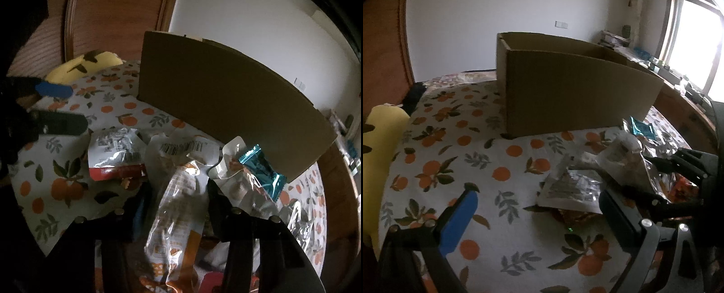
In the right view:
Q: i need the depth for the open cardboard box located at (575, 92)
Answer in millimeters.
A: 188mm.
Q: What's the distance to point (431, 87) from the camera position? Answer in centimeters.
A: 72.0cm.
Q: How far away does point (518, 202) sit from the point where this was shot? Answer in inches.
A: 6.0in.
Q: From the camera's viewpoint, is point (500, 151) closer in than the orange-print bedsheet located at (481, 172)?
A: Nope.
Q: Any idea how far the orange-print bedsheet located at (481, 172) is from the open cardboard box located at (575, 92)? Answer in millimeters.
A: 155mm.
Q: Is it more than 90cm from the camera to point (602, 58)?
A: Nope.
